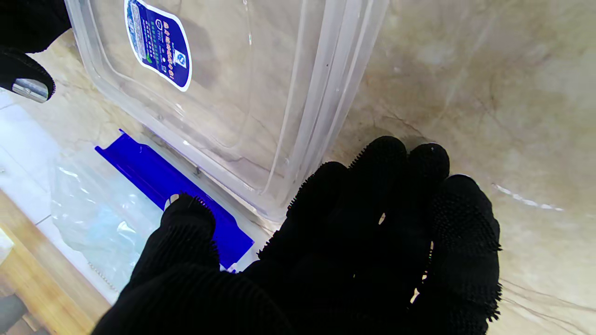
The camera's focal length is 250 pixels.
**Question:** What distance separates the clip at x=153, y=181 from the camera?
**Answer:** 20.3 centimetres

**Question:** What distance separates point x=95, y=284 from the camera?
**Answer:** 44.7 centimetres

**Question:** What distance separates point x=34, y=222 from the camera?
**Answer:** 47.8 centimetres

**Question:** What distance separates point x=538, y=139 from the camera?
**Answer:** 8.1 centimetres

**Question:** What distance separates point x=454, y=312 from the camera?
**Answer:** 8.1 centimetres

